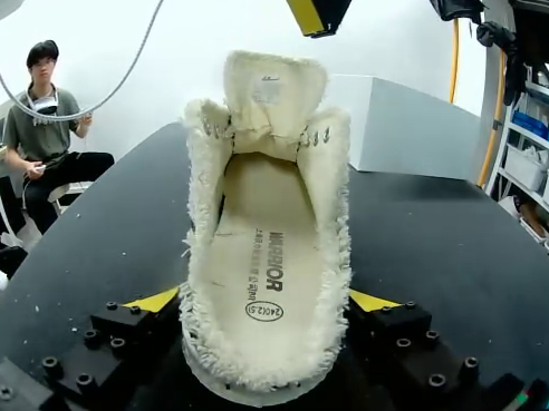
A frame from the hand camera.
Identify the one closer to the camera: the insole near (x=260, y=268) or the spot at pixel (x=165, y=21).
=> the insole near (x=260, y=268)
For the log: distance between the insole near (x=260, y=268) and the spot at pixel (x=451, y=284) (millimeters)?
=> approximately 154 millimetres
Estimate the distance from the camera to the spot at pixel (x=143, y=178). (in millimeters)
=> approximately 267 millimetres
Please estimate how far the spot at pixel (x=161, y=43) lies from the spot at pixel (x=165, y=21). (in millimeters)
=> approximately 160 millimetres
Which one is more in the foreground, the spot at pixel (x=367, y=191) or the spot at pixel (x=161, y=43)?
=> the spot at pixel (x=367, y=191)
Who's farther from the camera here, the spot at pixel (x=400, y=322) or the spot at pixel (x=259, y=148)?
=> the spot at pixel (x=259, y=148)
